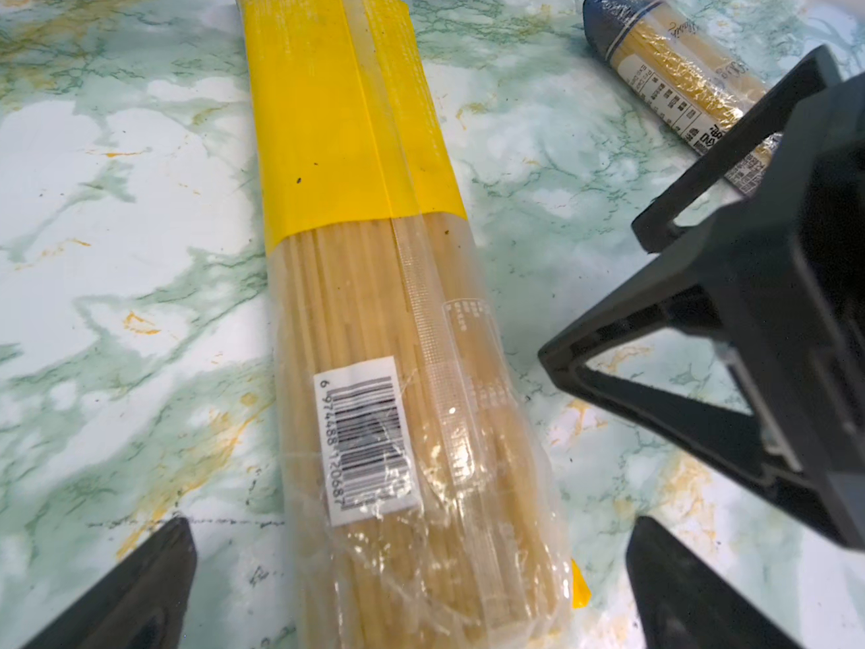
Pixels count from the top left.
How far is the white label @ (682, 114) from the end of the gripper fingers? -> around 10.5 inches
How far apart are the jaw tips and the barcode label @ (365, 441)? -> around 1.3 inches
